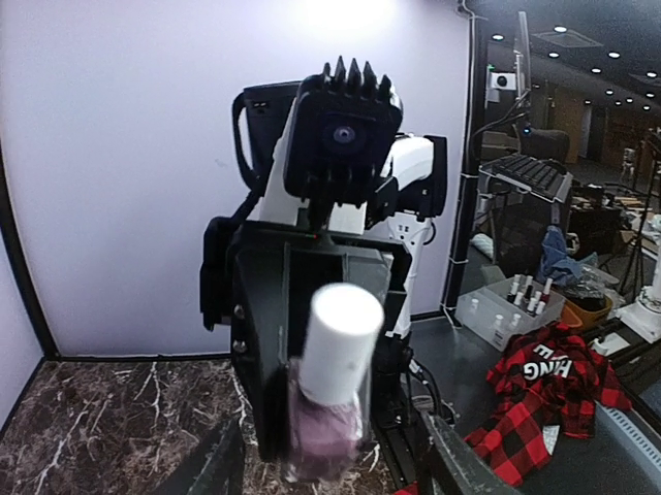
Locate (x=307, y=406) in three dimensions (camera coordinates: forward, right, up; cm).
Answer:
(8.9, -0.4, -4.3)

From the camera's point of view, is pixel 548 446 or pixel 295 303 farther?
pixel 548 446

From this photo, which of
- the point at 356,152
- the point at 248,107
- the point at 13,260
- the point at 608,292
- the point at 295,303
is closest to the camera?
the point at 356,152

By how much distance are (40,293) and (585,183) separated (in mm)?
4669

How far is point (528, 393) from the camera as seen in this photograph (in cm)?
50.3

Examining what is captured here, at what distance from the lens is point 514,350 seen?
0.608 metres

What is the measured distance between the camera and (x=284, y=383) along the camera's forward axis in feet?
0.353

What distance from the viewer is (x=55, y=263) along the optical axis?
2.067 feet

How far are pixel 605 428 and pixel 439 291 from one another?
509mm

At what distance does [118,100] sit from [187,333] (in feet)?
1.698

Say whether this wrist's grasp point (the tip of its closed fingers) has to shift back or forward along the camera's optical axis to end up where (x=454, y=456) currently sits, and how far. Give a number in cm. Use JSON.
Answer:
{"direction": "back", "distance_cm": 2.7}

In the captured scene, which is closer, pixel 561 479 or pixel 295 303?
pixel 295 303

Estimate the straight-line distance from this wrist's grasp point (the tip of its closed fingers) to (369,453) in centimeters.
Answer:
49.1

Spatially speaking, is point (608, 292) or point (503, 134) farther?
point (608, 292)

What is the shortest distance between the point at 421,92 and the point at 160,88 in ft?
1.636

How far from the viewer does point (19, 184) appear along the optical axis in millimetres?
550

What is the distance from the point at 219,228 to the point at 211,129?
0.510 meters

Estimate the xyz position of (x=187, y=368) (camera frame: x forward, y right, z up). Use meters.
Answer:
(0.671, -0.279, -0.248)

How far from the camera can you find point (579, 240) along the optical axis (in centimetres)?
273.7

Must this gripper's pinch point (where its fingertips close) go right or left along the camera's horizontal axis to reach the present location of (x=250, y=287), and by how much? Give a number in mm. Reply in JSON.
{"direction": "left", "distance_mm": 30}

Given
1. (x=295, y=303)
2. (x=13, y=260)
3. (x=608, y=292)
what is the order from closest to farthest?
(x=295, y=303), (x=13, y=260), (x=608, y=292)

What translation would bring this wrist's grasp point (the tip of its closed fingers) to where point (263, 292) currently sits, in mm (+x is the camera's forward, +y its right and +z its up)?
(39, -24, 38)

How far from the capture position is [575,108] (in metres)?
3.556

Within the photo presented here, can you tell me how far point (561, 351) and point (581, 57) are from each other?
4.828 meters

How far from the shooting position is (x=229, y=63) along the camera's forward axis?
0.560 meters

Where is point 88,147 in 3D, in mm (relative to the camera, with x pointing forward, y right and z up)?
(562, -450, 194)

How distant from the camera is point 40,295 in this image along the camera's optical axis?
64.8 cm
